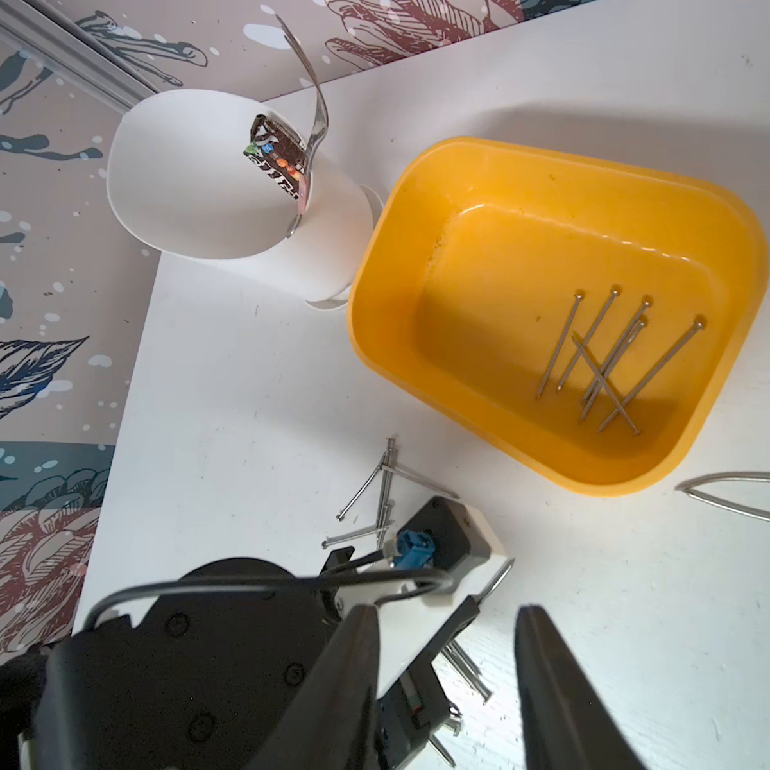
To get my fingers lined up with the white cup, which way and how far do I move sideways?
Left: 19.5 cm.

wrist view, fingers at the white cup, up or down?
Up.

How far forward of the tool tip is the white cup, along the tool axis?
29.5 cm.

